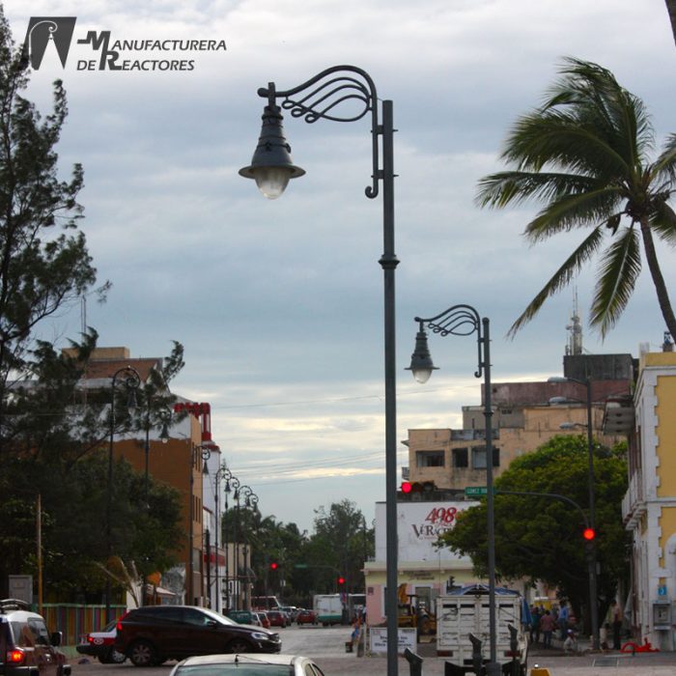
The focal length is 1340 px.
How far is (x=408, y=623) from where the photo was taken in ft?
183

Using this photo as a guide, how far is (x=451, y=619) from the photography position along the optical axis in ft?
95.2

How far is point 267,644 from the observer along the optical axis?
3475 centimetres

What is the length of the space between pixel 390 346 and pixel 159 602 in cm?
6443

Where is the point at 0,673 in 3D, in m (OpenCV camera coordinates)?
(-4.77, 4.74, 18.98)

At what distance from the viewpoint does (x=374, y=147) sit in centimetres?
1400

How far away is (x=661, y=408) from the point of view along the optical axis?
41.7 meters

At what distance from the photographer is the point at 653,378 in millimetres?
41344

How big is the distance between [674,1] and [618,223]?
875 centimetres

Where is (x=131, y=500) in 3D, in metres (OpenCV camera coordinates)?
(-10.56, 8.34, 68.81)

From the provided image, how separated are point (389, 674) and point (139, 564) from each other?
5137 cm

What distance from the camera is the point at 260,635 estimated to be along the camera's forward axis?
34.8 m

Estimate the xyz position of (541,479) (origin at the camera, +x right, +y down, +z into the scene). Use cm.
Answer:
(909, 633, 6006)

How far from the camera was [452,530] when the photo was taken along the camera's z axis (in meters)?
64.5

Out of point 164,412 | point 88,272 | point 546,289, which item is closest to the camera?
point 546,289

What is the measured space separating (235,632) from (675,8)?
23.1 m

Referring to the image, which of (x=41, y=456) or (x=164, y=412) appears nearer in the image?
(x=41, y=456)

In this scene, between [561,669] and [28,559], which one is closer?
[561,669]

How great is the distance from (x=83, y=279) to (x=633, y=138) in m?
21.1

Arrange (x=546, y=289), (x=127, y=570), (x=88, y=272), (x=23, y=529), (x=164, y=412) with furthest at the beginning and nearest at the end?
(x=164, y=412), (x=127, y=570), (x=23, y=529), (x=88, y=272), (x=546, y=289)

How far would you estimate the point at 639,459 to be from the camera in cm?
4509

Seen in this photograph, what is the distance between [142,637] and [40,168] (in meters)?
14.1

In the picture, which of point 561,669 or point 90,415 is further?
point 90,415
